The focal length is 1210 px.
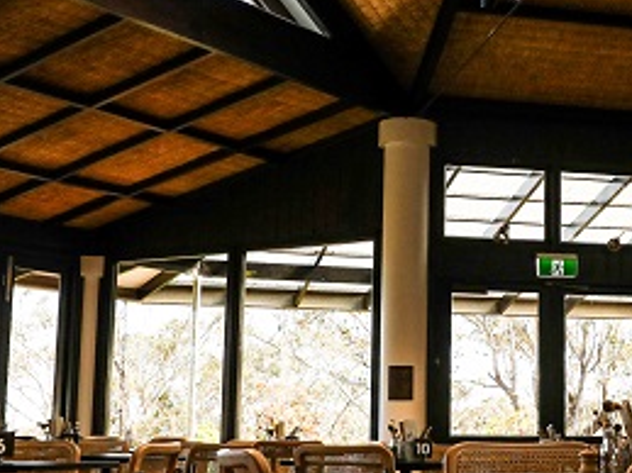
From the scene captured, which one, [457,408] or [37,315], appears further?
[37,315]

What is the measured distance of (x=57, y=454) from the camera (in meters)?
7.09

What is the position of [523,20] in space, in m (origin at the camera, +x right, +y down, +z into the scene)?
(1.90, -1.99, 11.01)

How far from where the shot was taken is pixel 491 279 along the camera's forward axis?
40.0ft

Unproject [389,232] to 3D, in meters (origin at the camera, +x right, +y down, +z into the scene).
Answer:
(0.74, -0.04, 12.10)

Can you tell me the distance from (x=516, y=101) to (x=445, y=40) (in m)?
1.62

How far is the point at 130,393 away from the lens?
14.1 metres

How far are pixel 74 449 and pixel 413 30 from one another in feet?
18.7

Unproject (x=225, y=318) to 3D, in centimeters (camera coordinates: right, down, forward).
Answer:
(-96, 90, 1359)

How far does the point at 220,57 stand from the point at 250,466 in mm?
8096

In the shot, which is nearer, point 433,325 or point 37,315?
point 433,325

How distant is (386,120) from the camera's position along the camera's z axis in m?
12.3

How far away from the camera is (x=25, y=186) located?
13213 mm

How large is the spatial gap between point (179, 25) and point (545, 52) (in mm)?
3572

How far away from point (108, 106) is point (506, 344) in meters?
4.50

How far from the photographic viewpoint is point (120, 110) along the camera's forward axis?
38.1 feet

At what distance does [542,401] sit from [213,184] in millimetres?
4405

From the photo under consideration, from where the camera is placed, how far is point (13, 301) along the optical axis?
14028mm

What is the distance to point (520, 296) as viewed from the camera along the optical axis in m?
12.4

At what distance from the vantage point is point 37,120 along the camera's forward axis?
11615 mm
